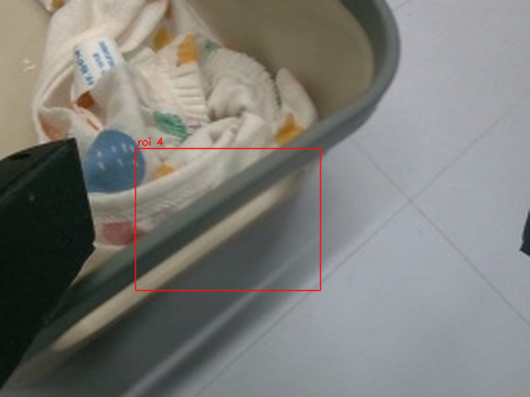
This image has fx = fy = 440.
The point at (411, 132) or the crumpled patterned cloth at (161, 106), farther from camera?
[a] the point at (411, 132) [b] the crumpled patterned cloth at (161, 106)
[a]
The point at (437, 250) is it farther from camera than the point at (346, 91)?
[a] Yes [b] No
[a]
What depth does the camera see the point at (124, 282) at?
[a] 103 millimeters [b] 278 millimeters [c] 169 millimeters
[a]
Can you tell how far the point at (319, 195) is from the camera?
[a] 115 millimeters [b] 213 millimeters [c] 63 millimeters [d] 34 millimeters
[b]
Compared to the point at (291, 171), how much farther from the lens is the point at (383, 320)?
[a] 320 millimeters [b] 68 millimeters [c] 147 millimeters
[b]
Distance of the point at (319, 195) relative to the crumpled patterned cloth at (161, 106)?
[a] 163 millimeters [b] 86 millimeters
[b]
